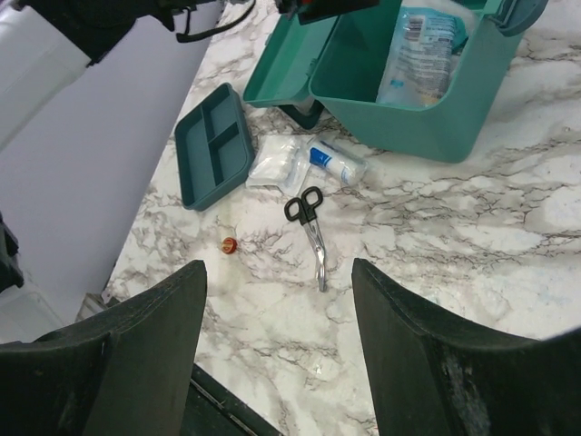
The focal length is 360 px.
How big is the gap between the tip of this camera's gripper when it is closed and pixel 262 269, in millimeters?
368

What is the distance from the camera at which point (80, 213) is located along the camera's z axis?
0.72m

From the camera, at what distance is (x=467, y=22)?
1.295 feet

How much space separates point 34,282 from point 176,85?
583mm

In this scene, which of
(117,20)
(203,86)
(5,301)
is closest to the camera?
(117,20)

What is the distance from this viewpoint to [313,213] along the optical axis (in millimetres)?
484

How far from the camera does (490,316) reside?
336 mm

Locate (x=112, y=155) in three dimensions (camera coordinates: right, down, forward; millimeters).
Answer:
(-378, -134, 739)

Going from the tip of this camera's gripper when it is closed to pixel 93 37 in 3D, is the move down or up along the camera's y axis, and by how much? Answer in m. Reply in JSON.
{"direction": "up", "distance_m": 0.152}

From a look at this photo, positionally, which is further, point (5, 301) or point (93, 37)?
point (5, 301)

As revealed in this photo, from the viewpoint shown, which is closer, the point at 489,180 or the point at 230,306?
the point at 489,180

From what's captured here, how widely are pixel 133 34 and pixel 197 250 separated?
1.568ft

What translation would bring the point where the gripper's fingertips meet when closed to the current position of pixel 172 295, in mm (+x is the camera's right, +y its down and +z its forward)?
(-30, 3, -43)

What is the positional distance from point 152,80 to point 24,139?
275mm

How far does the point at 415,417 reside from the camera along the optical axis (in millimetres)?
74

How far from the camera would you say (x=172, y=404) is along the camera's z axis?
0.348 feet

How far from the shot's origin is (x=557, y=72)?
36.6cm

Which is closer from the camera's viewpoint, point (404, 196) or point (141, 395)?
point (141, 395)

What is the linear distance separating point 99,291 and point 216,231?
37.9cm

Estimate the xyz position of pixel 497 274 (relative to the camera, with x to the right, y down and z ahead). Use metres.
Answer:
(0.199, 0.053, 0.343)

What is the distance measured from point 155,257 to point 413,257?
0.48m

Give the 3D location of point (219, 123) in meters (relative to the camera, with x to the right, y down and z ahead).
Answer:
(-0.140, -0.184, 0.676)

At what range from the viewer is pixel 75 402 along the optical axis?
6.1 centimetres

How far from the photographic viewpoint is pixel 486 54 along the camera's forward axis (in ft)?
1.06

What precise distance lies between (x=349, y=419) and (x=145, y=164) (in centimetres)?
66.4

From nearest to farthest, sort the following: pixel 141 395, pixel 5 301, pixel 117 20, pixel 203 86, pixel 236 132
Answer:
pixel 141 395, pixel 117 20, pixel 5 301, pixel 236 132, pixel 203 86

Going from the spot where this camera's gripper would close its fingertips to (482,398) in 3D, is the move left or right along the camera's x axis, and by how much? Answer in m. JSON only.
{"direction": "right", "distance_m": 0.035}
